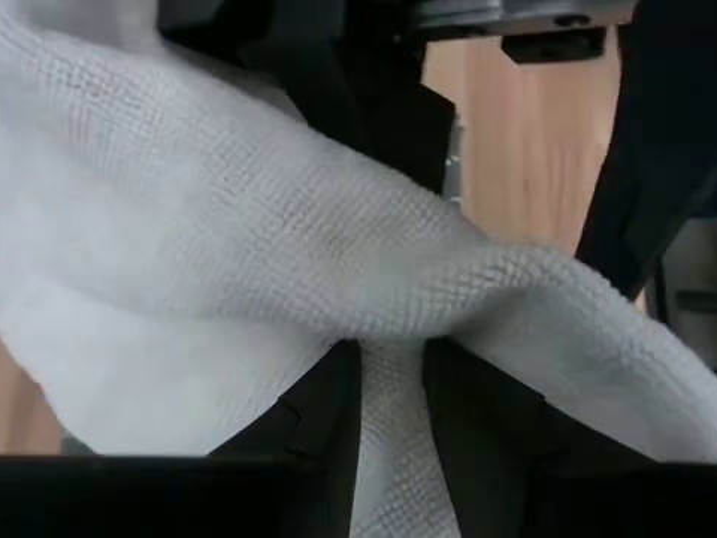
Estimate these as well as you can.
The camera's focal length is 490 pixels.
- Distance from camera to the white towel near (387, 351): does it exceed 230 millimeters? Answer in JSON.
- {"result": false}
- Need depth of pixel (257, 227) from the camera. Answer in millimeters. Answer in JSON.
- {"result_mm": 106}
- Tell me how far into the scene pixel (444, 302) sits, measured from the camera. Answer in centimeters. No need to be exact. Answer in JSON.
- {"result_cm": 10}
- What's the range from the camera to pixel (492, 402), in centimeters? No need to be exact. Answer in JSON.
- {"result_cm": 7}
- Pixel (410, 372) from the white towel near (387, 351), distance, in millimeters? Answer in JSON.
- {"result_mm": 7}
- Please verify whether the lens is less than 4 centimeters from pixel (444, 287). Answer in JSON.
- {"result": false}
